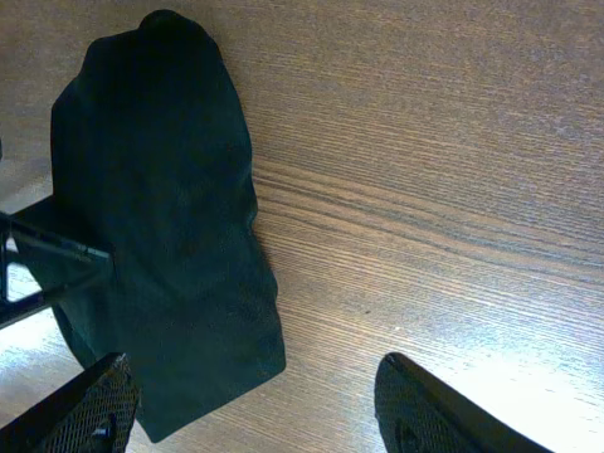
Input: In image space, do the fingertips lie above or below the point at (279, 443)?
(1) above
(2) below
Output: 1
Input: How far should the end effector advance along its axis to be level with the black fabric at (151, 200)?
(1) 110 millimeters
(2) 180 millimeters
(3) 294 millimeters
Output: 2
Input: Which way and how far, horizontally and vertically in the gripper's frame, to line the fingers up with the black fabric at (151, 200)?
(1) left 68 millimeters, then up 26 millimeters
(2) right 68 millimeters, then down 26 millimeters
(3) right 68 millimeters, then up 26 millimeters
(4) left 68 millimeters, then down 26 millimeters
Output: 4
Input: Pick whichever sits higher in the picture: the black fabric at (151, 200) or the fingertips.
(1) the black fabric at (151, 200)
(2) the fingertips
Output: 1
